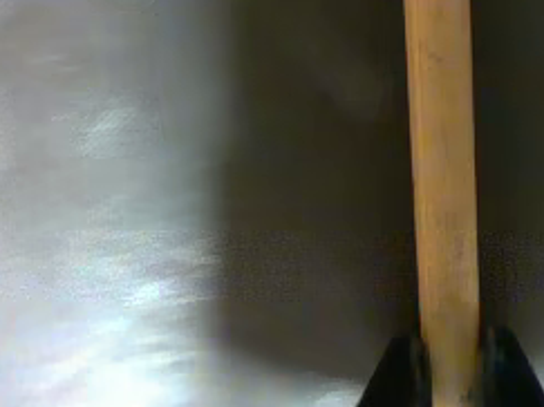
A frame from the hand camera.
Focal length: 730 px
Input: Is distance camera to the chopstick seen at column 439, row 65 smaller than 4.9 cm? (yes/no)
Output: no
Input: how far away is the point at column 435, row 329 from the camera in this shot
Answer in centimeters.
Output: ~8.9 cm
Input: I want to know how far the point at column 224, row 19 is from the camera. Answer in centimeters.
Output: ~9.0 cm
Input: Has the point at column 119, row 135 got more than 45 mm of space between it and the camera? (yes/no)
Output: yes
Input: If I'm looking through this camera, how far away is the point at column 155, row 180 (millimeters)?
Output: ~98 mm
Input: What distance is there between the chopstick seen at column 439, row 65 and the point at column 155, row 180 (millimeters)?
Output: ~40 mm
